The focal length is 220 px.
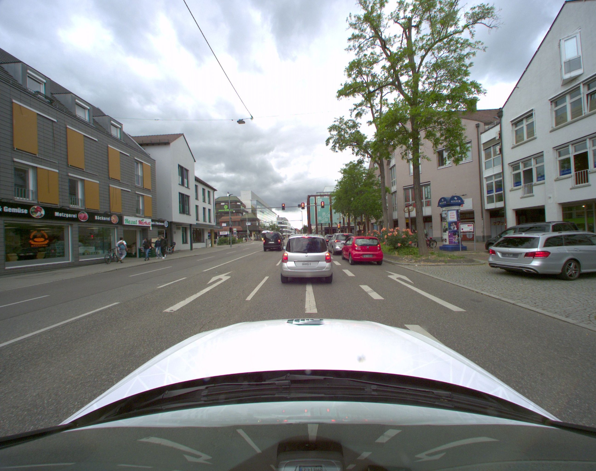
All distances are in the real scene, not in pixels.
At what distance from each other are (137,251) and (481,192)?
33.5 m

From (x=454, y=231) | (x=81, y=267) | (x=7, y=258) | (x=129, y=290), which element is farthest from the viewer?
(x=454, y=231)

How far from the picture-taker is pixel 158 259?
17839 millimetres

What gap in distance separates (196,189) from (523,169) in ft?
126

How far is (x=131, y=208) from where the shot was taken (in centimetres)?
1791

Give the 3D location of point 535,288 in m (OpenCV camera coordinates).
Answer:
(6.23, 1.43, 5.96)

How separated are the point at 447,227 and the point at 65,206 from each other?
82.8 ft

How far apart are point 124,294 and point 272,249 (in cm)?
1566

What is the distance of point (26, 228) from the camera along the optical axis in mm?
15650

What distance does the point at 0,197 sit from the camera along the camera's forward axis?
33.2 feet

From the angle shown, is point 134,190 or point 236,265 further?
point 134,190

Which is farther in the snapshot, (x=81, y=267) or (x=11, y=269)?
(x=81, y=267)

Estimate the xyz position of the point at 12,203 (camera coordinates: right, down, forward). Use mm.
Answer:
(-13540, -1418, 10410)

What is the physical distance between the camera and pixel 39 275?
10846mm

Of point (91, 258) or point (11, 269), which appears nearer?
point (11, 269)

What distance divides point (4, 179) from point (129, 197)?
7510 millimetres

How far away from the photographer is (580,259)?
276 inches

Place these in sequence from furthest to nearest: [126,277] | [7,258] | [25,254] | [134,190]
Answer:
[134,190] → [25,254] → [7,258] → [126,277]

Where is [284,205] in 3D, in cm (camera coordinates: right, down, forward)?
(-281, -442, 3481)

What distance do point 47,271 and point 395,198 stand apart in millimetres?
34519

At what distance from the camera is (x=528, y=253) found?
6768 mm

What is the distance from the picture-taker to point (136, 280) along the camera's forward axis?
8.18 meters

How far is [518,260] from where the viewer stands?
7.35 meters
